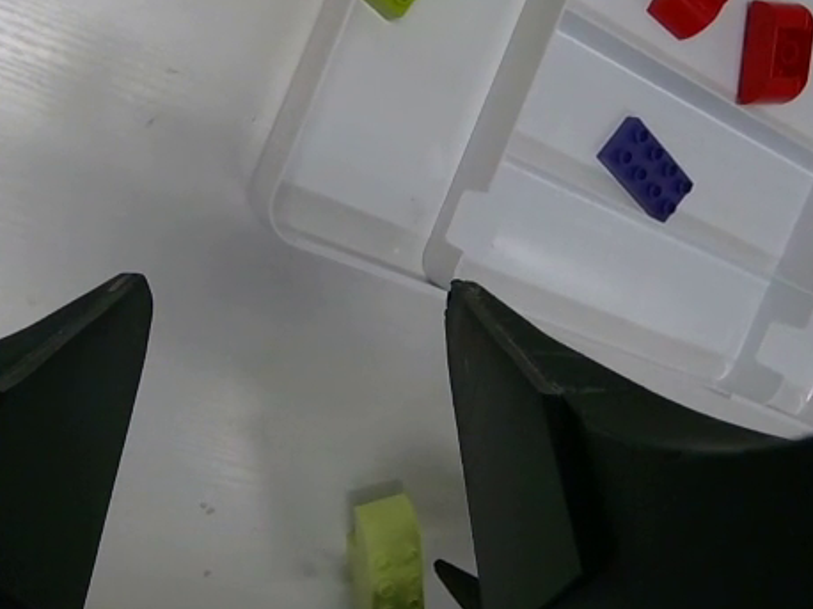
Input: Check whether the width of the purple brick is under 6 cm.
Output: Yes.
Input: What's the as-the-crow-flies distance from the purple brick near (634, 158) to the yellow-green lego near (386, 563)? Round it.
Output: 27 cm.
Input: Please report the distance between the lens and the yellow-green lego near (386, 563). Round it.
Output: 38 cm.
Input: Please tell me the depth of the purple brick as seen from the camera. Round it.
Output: 41 cm.
